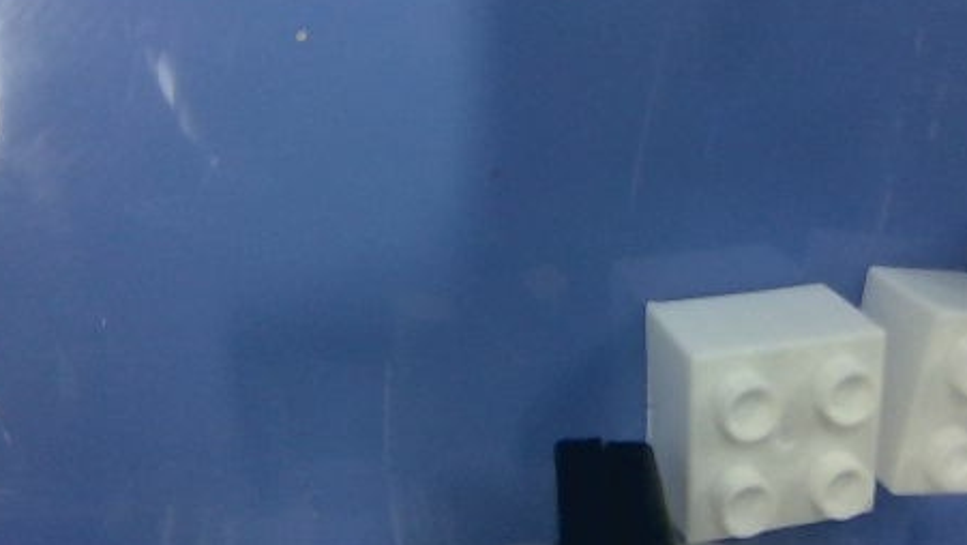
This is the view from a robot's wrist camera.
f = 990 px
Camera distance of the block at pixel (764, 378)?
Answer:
15.1 centimeters.
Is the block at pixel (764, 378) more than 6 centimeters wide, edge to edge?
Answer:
No.
